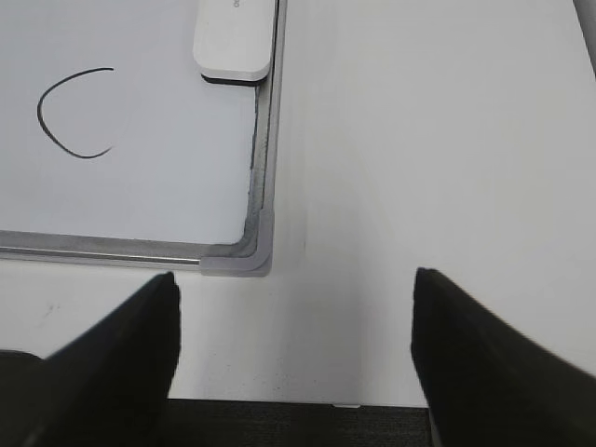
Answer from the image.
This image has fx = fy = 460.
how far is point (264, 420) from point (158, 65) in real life Approximately 28.3 cm.
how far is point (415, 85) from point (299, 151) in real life Approximately 12.4 cm.
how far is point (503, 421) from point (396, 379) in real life Approximately 24.3 cm.
